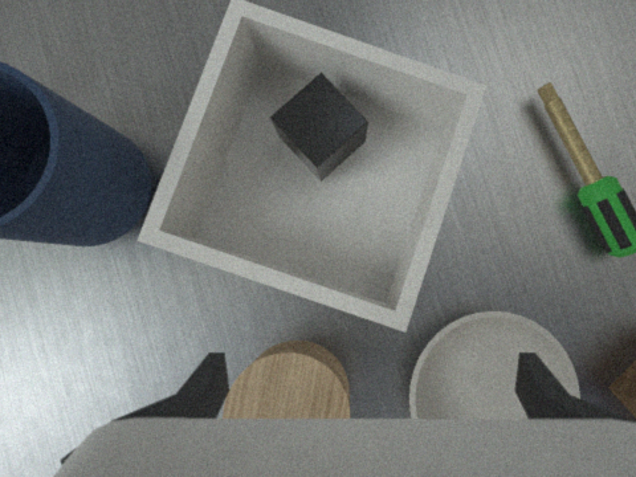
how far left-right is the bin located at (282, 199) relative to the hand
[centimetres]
Left: 4.9 centimeters.
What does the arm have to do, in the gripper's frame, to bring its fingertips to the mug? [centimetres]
Left: 18.6 centimeters; up: 4.7 centimeters; forward: 11.6 centimeters.
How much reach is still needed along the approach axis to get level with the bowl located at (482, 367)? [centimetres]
About 9.7 centimeters.
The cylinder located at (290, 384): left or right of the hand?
Left.
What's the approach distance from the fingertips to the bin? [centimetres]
About 12.8 centimeters.
